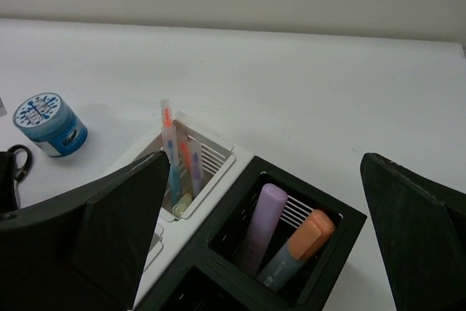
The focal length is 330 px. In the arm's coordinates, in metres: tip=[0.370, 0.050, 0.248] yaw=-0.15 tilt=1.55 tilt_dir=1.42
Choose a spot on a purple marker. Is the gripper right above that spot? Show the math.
Purple marker: pixel (274, 197)
Going straight down, the gripper lands at: (277, 263)
Error right in the picture ≈ 0.000 m
Error up in the picture ≈ 0.040 m
Picture right, in the arm's axes = (cos(yaw), sin(yaw)) = (cos(-0.15), sin(-0.15)) = (0.989, -0.149)
Picture up, in the arm's axes = (-sin(yaw), cos(yaw)) = (0.149, 0.989)
Move = error right · picture right + error up · picture up = 0.000 · (0.989, -0.149) + 0.040 · (0.149, 0.989) = (0.006, 0.040) m
Goal = tip + move = (0.370, 0.050) + (0.006, 0.040) = (0.376, 0.090) m
Length of the move = √(0.006² + 0.040²) = 0.040 m
Lined up (within 0.02 m)? 0.040 ≥ 0.02, so no
